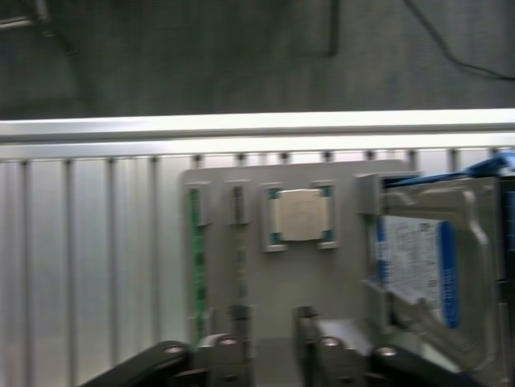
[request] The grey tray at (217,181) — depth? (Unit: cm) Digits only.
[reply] 28.4
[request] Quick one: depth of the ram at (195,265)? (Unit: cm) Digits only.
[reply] 25.7
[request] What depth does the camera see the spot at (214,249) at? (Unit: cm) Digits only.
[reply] 28.1
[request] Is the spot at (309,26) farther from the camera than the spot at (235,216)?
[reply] yes
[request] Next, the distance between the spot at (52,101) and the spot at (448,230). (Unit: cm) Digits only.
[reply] 129.8
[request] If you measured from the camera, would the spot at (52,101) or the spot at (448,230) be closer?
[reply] spot at (448,230)
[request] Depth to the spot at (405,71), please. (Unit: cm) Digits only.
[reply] 115.5
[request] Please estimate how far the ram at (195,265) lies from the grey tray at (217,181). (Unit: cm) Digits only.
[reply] 7.6
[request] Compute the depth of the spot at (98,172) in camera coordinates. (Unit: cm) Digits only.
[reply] 28.8
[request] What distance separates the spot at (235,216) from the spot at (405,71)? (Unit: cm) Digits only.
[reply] 116.2
